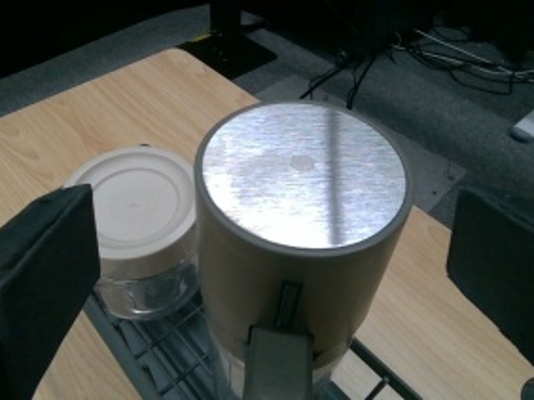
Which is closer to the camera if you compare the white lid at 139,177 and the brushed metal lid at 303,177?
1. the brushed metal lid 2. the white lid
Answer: 1
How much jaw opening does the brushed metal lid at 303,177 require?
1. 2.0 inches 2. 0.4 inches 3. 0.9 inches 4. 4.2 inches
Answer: 1
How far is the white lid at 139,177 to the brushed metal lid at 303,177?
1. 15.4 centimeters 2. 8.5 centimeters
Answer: 1
